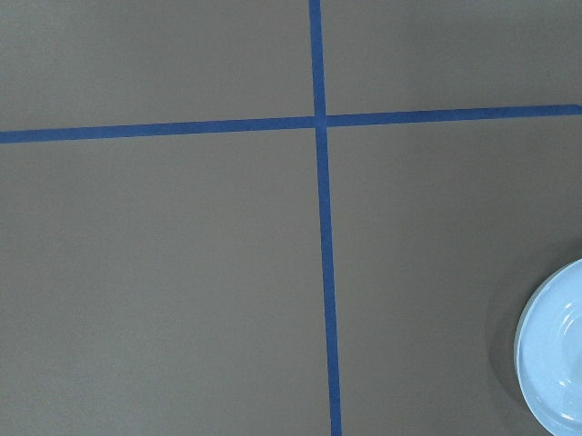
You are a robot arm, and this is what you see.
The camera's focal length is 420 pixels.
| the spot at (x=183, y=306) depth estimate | 37.1 centimetres |
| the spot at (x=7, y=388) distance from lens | 36.8 centimetres |
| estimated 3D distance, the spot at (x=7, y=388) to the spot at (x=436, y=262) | 39.4 centimetres |
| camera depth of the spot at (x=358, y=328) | 38.0 centimetres |
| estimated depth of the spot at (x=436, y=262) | 38.0 centimetres |
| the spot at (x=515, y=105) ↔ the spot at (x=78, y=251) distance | 40.2 centimetres |
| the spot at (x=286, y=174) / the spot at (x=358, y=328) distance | 15.2 centimetres |
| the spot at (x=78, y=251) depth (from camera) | 36.3 centimetres |
